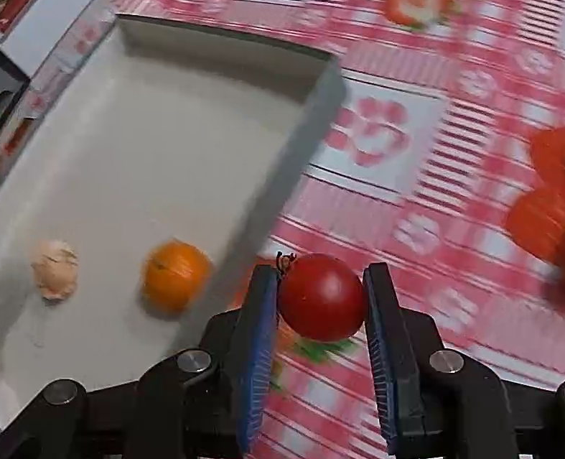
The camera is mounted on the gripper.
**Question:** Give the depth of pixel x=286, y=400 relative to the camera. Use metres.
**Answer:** About 0.198 m.

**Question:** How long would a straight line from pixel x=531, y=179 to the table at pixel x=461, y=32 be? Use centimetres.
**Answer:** About 10.7 cm.

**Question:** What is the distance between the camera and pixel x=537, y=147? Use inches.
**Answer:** About 7.7 in.

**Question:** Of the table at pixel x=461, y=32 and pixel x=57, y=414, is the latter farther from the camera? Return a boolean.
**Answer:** False

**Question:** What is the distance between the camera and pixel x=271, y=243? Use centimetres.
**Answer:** About 23.1 cm.

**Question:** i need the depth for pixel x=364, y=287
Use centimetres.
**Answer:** About 11.5 cm.

